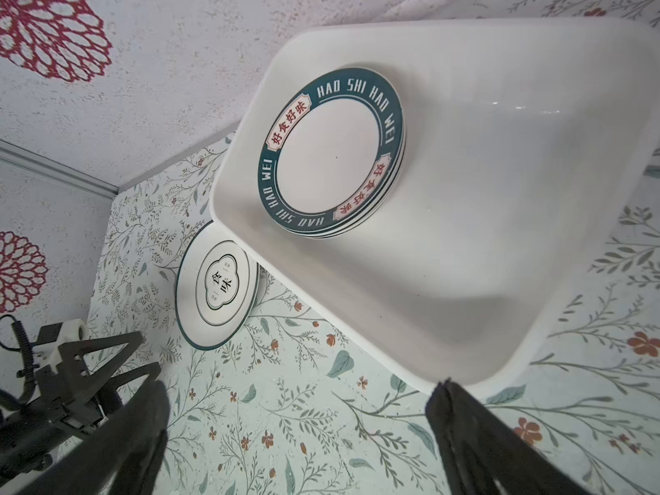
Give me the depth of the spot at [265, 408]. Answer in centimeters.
Roughly 31.9 centimeters
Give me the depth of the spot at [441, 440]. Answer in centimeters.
Roughly 9.6 centimeters
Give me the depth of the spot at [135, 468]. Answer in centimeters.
Roughly 7.7 centimeters
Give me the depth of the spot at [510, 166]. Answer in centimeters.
Roughly 25.5 centimeters
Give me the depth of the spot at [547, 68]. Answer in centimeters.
Roughly 22.1 centimeters
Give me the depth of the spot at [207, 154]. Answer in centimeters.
Roughly 50.6 centimeters
